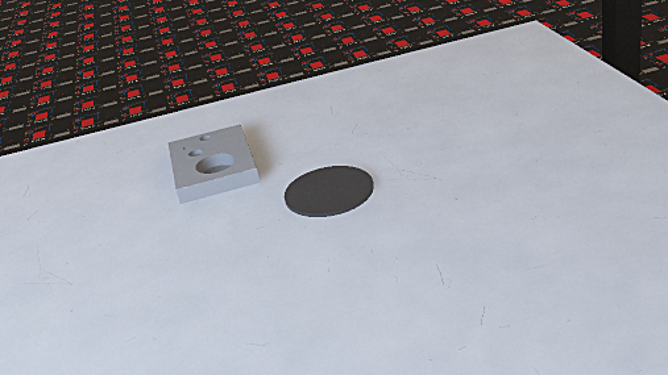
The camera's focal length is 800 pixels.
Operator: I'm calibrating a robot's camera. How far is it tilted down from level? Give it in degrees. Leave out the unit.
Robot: 30
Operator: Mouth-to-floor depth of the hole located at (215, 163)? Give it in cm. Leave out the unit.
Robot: 1.4
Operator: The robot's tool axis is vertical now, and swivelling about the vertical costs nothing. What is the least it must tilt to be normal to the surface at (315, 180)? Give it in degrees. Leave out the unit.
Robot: 0
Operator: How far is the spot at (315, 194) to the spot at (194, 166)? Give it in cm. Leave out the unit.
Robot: 14.6
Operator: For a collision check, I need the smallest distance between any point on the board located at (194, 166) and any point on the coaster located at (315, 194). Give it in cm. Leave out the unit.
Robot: 3.8
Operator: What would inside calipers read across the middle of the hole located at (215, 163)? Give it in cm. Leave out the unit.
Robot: 4.2
